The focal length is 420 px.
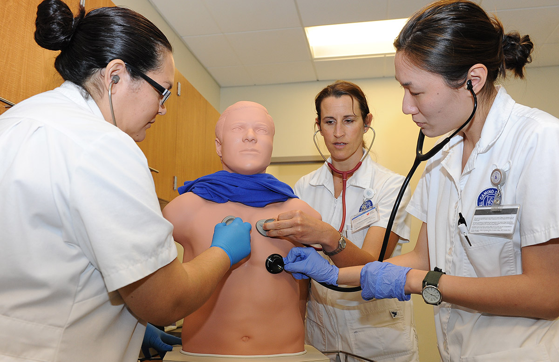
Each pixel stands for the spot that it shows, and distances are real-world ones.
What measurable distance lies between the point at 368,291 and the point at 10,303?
2.97 ft

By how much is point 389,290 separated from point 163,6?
2.63 m

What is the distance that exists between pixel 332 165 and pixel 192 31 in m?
1.89

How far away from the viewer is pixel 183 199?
1334mm

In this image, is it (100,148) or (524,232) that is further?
(524,232)

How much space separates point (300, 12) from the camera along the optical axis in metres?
3.06

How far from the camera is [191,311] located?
93 centimetres

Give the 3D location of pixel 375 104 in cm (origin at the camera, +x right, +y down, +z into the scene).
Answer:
(94, -75, 410)

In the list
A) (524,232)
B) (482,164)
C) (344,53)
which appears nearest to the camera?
(524,232)

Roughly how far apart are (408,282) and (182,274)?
65cm

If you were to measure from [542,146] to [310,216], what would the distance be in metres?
0.65

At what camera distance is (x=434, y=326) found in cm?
368

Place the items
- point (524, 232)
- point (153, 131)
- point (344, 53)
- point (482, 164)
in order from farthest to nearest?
1. point (344, 53)
2. point (153, 131)
3. point (482, 164)
4. point (524, 232)

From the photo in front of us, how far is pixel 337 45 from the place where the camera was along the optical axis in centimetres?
363

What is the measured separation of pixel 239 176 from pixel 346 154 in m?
0.80

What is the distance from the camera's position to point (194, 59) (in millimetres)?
3723

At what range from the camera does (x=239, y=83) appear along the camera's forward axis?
4340 millimetres

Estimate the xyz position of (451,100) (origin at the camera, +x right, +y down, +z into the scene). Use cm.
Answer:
(49, -23, 118)

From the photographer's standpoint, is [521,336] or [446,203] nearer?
[521,336]

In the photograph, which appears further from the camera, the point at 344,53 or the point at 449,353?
the point at 344,53

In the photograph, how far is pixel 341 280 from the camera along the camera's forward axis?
4.40 feet

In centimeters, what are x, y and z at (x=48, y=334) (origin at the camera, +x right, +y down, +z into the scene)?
(-44, 29, 79)

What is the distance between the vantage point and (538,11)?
9.93ft
